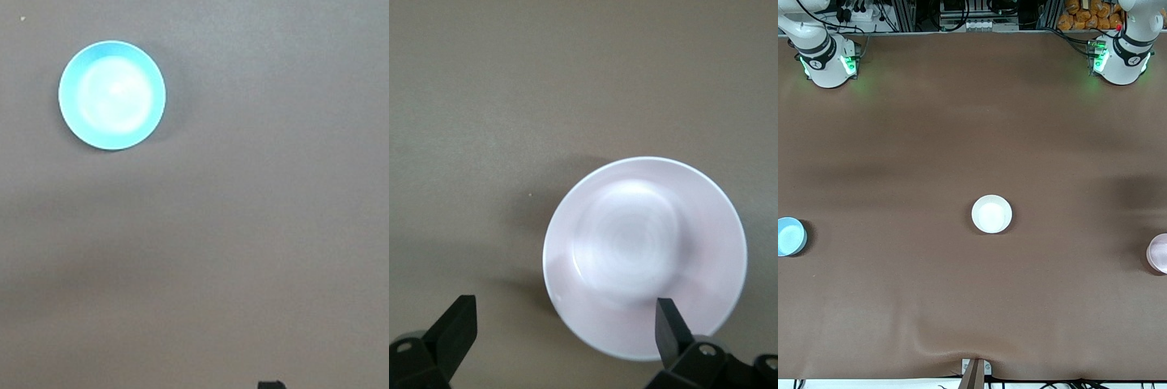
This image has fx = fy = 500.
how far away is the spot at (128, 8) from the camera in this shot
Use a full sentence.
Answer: From the lens, the spot at (128, 8) is about 23.0 inches away.
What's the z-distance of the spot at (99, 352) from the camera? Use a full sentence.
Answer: The camera sees the spot at (99, 352) at a depth of 26.0 inches.
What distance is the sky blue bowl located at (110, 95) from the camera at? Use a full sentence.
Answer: By my estimate, the sky blue bowl located at (110, 95) is 23.4 inches from the camera.
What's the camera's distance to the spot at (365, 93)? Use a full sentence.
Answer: The range from the camera to the spot at (365, 93) is 24.8 inches.
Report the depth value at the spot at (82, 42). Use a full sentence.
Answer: The spot at (82, 42) sits 23.1 inches from the camera.
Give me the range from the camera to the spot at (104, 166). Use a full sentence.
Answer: The distance between the lens and the spot at (104, 166) is 24.3 inches.
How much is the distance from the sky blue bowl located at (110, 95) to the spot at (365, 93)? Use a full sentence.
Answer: From the sky blue bowl located at (110, 95) to the spot at (365, 93) it is 12.0 inches.
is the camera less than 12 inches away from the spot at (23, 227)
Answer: No.
